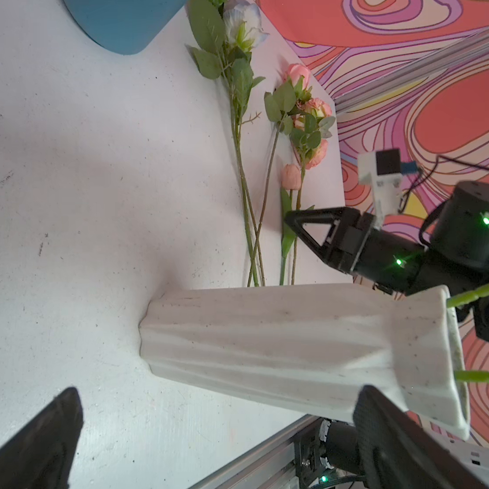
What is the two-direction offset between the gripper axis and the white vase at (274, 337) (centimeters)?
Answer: right 3.5 cm; down 4.9 cm
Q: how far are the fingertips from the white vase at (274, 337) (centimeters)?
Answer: 9.8 cm
